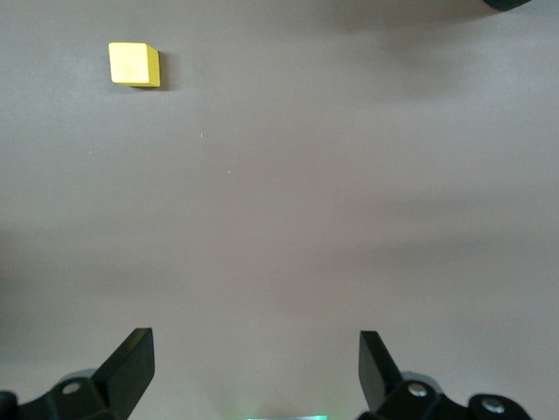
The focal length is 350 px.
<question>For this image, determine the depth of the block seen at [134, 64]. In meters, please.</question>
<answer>The block seen at [134, 64] is at a depth of 0.459 meters.</answer>
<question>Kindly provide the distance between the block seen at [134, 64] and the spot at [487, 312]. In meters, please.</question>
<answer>The straight-line distance between the block seen at [134, 64] and the spot at [487, 312] is 0.680 meters.</answer>
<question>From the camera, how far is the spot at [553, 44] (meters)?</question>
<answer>The spot at [553, 44] has a depth from the camera of 0.499 meters.</answer>
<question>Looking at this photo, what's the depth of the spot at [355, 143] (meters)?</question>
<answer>In this image, the depth of the spot at [355, 143] is roughly 0.532 meters.</answer>
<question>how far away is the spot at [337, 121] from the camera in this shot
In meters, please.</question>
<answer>The z-distance from the camera to the spot at [337, 121] is 0.523 meters.</answer>
